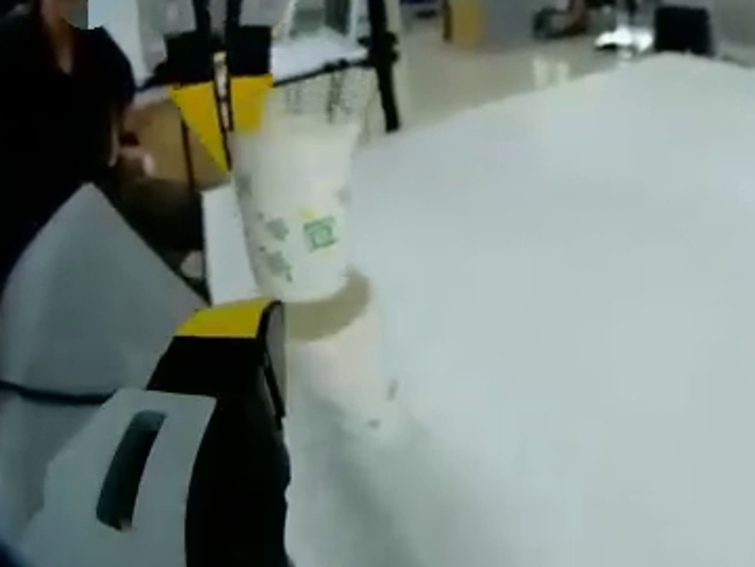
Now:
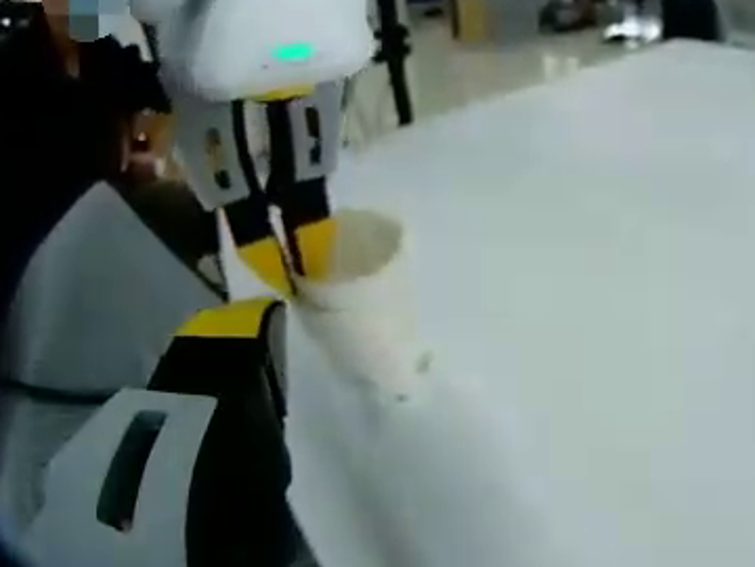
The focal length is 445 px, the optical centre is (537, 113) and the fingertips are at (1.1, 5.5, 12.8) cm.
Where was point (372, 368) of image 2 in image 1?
[341, 395]
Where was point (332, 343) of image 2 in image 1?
[302, 366]
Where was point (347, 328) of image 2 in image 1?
[316, 354]
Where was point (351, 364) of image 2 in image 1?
[320, 389]
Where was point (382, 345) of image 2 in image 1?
[351, 374]
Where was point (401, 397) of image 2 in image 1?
[373, 423]
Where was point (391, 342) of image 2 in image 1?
[365, 365]
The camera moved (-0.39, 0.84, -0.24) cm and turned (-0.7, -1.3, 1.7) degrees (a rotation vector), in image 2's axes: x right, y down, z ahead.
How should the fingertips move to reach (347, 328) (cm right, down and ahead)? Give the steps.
In image 1: (316, 354)
Lens distortion: too large to triangulate
Depth by eye ≈ 19.6 cm
Right of the camera ≈ -9.9 cm
Down from the camera ≈ 11.2 cm
From the fingertips = (right, down, depth) - fingertips = (-9.9, 11.2, 19.6) - (1.1, 5.5, 12.8) = (-11.0, 5.7, 6.8) cm
Would closing now pinch that exact spot? no
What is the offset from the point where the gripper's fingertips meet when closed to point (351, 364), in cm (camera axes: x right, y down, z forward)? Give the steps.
In image 1: (320, 389)
Lens distortion: noticeable, but triangulation still works here
With the camera's turn undone = (320, 389) rotated by (0.7, 1.3, -1.7) degrees = (342, 385)
Parallax in y = 385 - 364 = 21 px
Pixels from centre = 385 - 113 = 272 px
Depth = (focal length × move down - pixels from centre × move ahead) / parallax = (445 × 0.84 - 272 × (-0.24)) / 21 = (373.8 - (-65.28)) / 21 = 439.08 / 21 = 20.9 cm
Right of the camera ≈ -10.7 cm
Down from the camera ≈ 14.4 cm
From the fingertips = (right, down, depth) - fingertips = (-10.7, 14.4, 20.9) - (1.1, 5.5, 12.8) = (-11.8, 8.9, 8.1) cm
Would closing now pinch that exact spot? no
